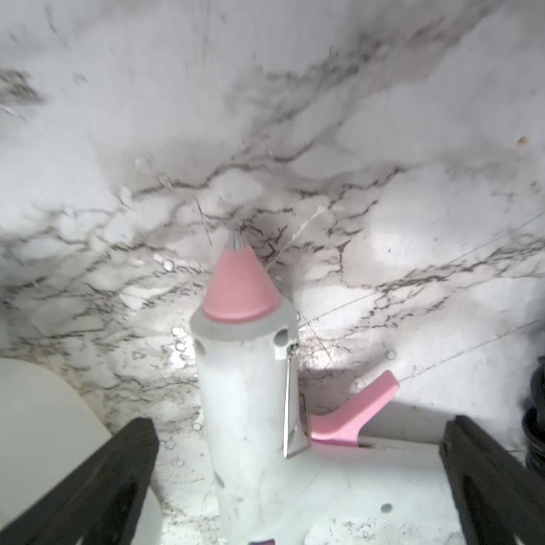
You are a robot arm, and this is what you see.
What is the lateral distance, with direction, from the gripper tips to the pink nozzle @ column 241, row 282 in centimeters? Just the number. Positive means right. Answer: -2
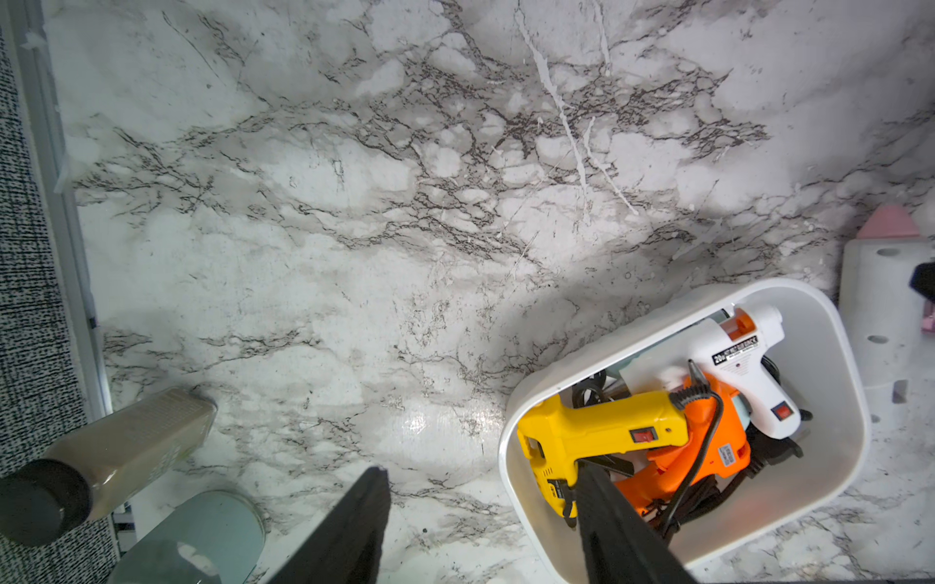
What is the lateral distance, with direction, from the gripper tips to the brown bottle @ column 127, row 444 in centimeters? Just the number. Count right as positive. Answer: -23
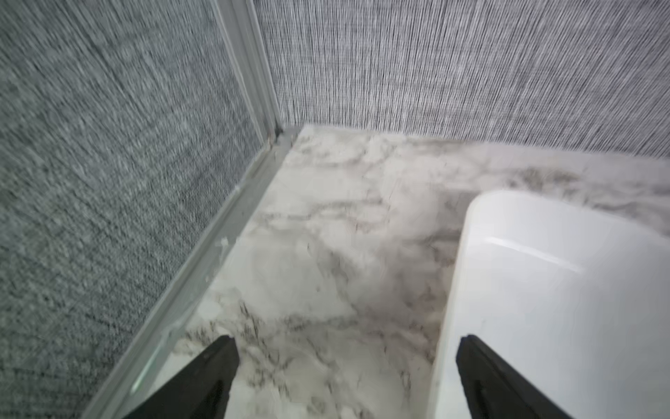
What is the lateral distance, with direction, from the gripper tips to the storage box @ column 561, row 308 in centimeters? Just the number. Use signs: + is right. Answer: +21
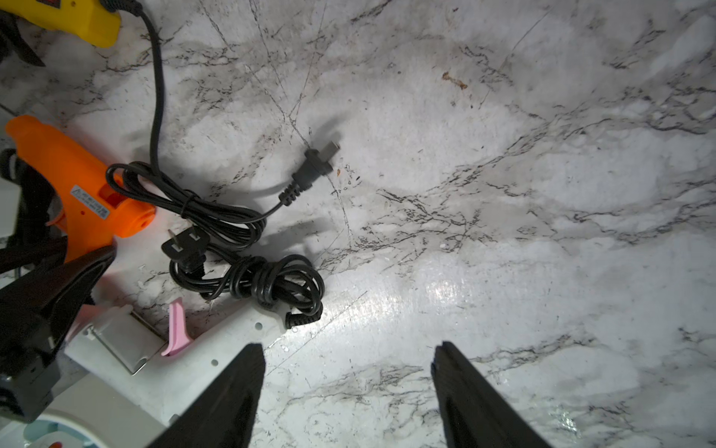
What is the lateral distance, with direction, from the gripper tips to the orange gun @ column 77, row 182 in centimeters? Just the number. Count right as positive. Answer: -20
